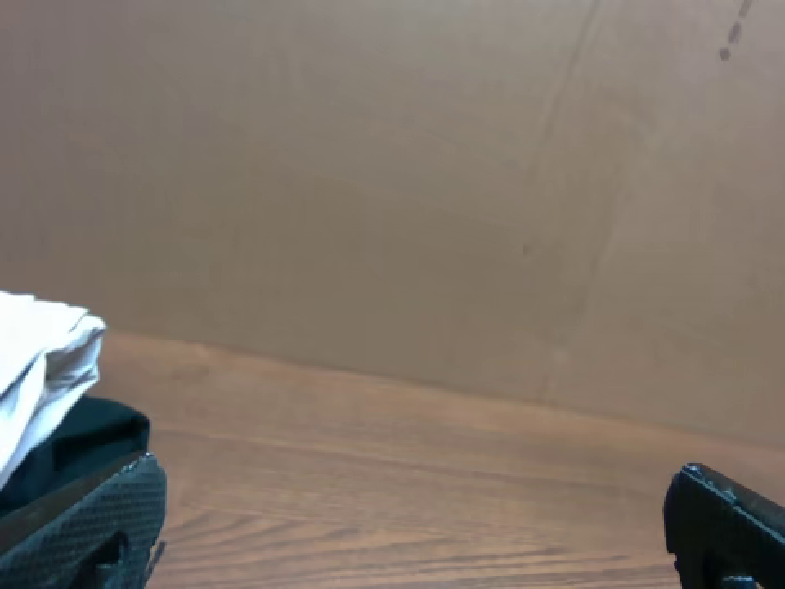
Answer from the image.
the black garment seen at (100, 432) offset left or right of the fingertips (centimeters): 22 to the left
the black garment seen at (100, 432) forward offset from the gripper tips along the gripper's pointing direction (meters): 0.21
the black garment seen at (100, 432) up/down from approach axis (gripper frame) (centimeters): 17 down
